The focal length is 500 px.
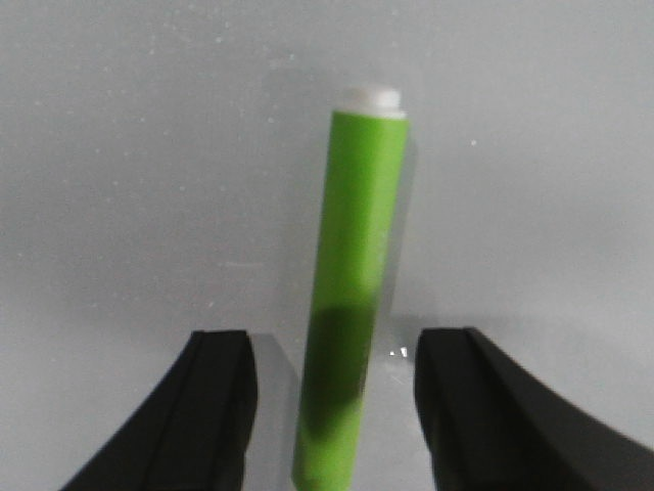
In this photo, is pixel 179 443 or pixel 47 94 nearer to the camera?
pixel 179 443

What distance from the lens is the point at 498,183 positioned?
0.114 m

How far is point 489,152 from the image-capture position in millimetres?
112

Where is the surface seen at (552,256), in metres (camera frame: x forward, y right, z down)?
(0.117, 0.053, 0.005)

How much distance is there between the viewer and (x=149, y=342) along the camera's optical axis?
0.424ft

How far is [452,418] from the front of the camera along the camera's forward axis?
0.268 feet

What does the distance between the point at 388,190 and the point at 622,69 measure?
0.057 metres

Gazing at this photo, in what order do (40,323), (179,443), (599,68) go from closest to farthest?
(179,443) < (599,68) < (40,323)

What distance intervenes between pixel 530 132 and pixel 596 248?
3.1 cm

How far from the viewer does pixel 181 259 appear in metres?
0.123

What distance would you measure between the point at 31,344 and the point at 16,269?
20 millimetres

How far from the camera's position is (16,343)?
0.432 feet

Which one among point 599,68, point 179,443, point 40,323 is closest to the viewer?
point 179,443

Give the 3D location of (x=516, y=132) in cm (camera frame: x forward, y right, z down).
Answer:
(11.1, 4.2, -2.2)

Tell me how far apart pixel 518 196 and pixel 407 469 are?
77 millimetres

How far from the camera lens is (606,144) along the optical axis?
4.35 inches

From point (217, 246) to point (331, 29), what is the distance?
56 mm

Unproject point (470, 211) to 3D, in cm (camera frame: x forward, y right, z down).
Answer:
(11.6, 3.4, -0.5)

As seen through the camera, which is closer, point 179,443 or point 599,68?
point 179,443

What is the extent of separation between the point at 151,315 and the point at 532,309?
9.4cm

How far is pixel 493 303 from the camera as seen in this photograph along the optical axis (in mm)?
121

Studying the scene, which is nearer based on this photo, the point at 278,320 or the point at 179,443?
the point at 179,443

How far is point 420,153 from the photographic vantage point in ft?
0.372
